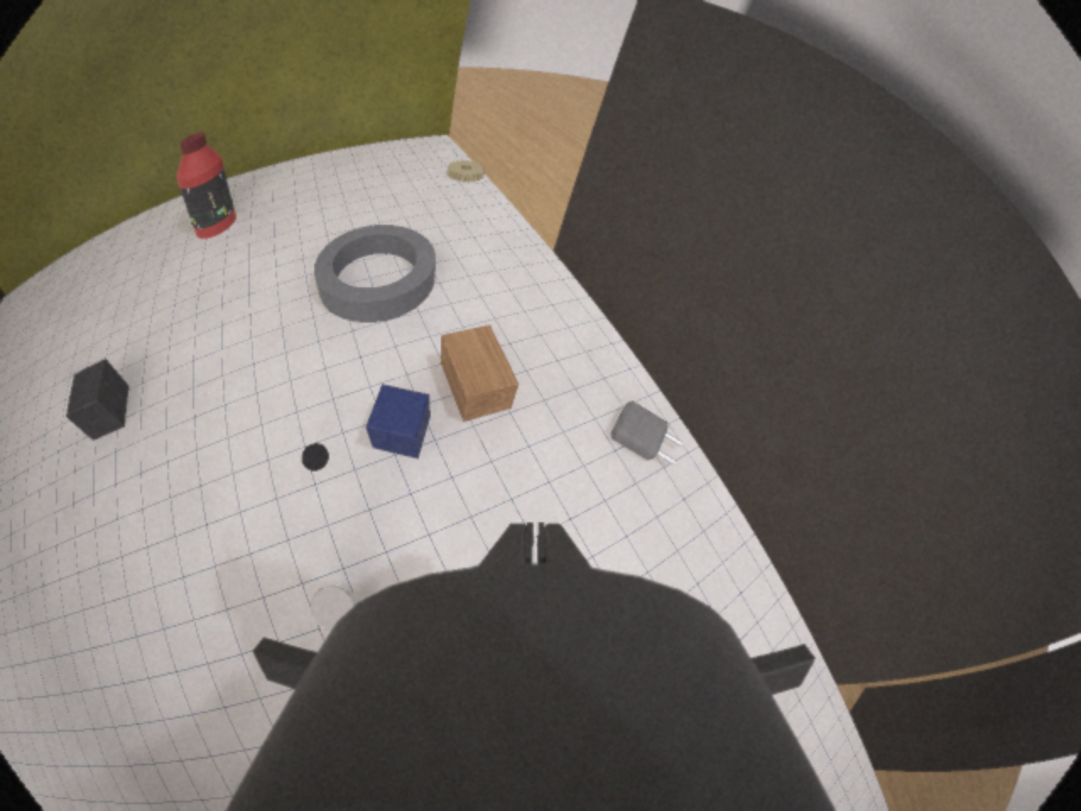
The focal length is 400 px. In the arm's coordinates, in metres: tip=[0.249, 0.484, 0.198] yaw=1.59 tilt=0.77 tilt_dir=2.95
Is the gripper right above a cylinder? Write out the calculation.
Cylinder: at (331, 605)
Going straight down, the gripper lands at: (494, 577)
Gap right in the picture ≈ -0.084 m
Gap up in the picture ≈ -0.030 m
Picture right, in the arm's axes = (cos(yaw), sin(yaw)) = (cos(1.59), sin(1.59)) = (-0.019, 1.000)
Picture up, in the arm's axes = (-sin(yaw), cos(yaw)) = (-1.000, -0.019)
Move = gap right × picture right + gap up × picture up = -0.084 × (-0.019, 1.000) + (-0.030) × (-1.000, -0.019) = (0.032, -0.083) m
Goal = tip + move = (0.249, 0.484) + (0.032, -0.083) = (0.281, 0.401) m
Length of the move = √(0.032² + (-0.083)²) = 0.089 m
Lined up (within 0.02 m)? 0.089 ≥ 0.02, so no
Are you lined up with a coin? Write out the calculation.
Coin: at (315, 457)
Going straight down, the gripper lands at: (494, 577)
Gap right in the picture ≈ -0.126 m
Gap up in the picture ≈ 0.063 m
Picture right, in the arm's axes = (cos(yaw), sin(yaw)) = (cos(1.59), sin(1.59)) = (-0.019, 1.000)
Picture up, in the arm's axes = (-sin(yaw), cos(yaw)) = (-1.000, -0.019)
Move = gap right × picture right + gap up × picture up = -0.126 × (-0.019, 1.000) + 0.063 × (-1.000, -0.019) = (-0.061, -0.127) m
Goal = tip + move = (0.249, 0.484) + (-0.061, -0.127) = (0.188, 0.357) m
Length of the move = √((-0.061)² + (-0.127)²) = 0.141 m
Lined up (within 0.02 m)? 0.141 ≥ 0.02, so no
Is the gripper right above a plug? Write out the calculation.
Plug: at (642, 431)
Going straight down, the gripper lands at: (494, 577)
Gap right in the picture ≈ 0.102 m
Gap up in the picture ≈ 0.106 m
Picture right, in the arm's axes = (cos(yaw), sin(yaw)) = (cos(1.59), sin(1.59)) = (-0.019, 1.000)
Picture up, in the arm's axes = (-sin(yaw), cos(yaw)) = (-1.000, -0.019)
Move = gap right × picture right + gap up × picture up = 0.102 × (-0.019, 1.000) + 0.106 × (-1.000, -0.019) = (-0.108, 0.100) m
Goal = tip + move = (0.249, 0.484) + (-0.108, 0.100) = (0.141, 0.584) m
Length of the move = √((-0.108)² + 0.100²) = 0.147 m
Lined up (within 0.02 m)? 0.147 ≥ 0.02, so no
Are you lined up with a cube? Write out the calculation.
Cube: at (399, 421)
Going straight down, the gripper lands at: (494, 577)
Gap right in the picture ≈ -0.066 m
Gap up in the picture ≈ 0.082 m
Picture right, in the arm's axes = (cos(yaw), sin(yaw)) = (cos(1.59), sin(1.59)) = (-0.019, 1.000)
Picture up, in the arm's axes = (-sin(yaw), cos(yaw)) = (-1.000, -0.019)
Move = gap right × picture right + gap up × picture up = -0.066 × (-0.019, 1.000) + 0.082 × (-1.000, -0.019) = (-0.081, -0.068) m
Goal = tip + move = (0.249, 0.484) + (-0.081, -0.068) = (0.168, 0.416) m
Length of the move = √((-0.081)² + (-0.068)²) = 0.106 m
Lined up (within 0.02 m)? 0.106 ≥ 0.02, so no
